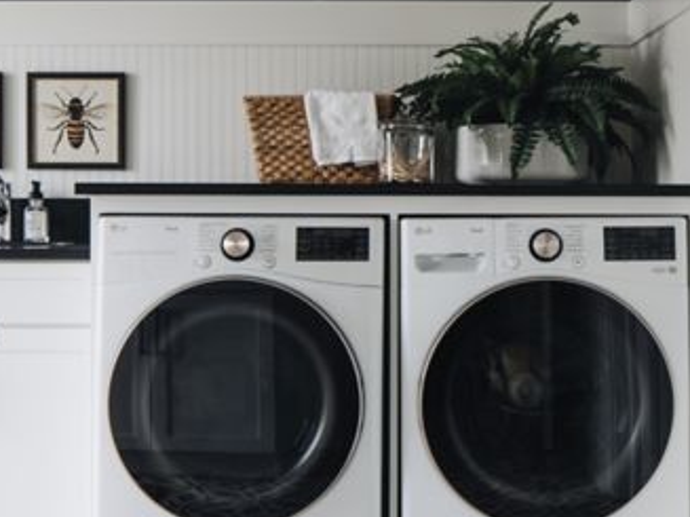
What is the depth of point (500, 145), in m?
2.62
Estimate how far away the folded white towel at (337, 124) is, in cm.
272.9
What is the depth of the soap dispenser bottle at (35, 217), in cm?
301.0
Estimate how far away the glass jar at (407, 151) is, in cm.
268.9
